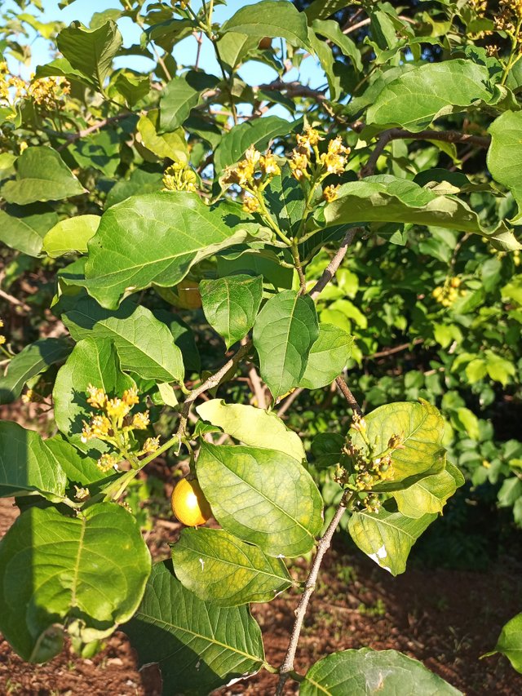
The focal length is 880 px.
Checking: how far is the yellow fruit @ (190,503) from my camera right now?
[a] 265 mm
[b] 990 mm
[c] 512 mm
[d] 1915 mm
[c] 512 mm
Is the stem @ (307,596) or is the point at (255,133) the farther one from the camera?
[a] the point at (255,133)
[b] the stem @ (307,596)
[a] the point at (255,133)
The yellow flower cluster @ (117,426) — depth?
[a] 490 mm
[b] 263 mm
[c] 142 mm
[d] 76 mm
[a] 490 mm
